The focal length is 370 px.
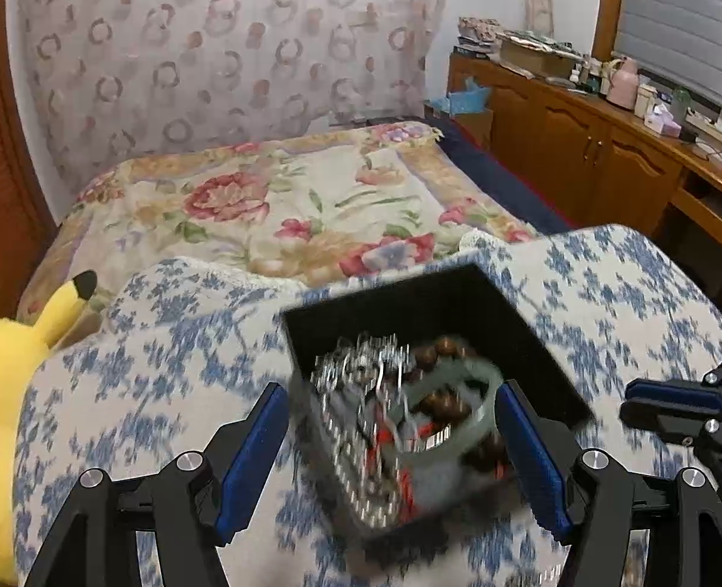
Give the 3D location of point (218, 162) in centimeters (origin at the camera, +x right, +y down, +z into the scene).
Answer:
(-49.2, -43.9, 112.8)

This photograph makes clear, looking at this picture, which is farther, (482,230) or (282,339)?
(482,230)

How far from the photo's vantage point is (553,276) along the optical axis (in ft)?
0.999

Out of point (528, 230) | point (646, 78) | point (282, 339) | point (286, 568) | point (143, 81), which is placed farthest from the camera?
point (143, 81)

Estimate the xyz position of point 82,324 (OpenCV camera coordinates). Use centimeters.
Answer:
(-52.1, 5.6, 53.6)

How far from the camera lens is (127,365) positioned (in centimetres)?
23.8

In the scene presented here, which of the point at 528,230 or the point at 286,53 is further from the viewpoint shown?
the point at 286,53

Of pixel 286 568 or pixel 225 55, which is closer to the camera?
pixel 286 568

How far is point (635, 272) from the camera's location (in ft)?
1.020

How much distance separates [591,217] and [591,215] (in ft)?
0.035

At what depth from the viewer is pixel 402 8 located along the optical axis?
1.535m

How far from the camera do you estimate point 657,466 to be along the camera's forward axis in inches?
6.65

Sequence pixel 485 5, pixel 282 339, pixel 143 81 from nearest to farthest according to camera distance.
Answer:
pixel 282 339, pixel 143 81, pixel 485 5

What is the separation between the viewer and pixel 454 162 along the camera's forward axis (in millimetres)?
1124

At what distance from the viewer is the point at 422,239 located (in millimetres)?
756

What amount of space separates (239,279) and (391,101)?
5.562 ft

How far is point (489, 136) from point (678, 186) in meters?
1.071

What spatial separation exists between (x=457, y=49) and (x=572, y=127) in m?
1.011

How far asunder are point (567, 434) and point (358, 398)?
0.147 metres

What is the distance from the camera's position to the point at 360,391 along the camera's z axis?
0.714 feet

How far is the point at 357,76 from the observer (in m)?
1.777

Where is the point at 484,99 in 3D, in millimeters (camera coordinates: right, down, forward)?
(623, -1018, 1649)

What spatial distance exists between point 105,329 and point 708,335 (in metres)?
0.849
